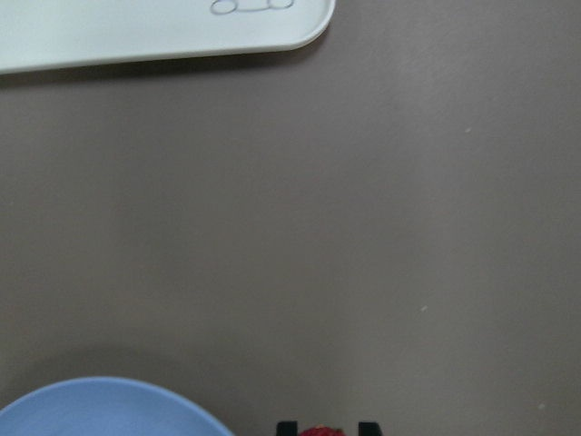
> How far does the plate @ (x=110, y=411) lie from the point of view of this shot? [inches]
10.4
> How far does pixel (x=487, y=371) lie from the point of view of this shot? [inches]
10.0
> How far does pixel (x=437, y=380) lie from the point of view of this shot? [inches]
10.1
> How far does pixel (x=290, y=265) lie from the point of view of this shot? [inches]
10.8
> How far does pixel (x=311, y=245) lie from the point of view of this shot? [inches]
10.9
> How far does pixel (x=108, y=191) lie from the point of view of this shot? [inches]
11.6
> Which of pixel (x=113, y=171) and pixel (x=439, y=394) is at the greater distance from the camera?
pixel (x=113, y=171)
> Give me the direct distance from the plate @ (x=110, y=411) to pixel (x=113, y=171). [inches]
6.3
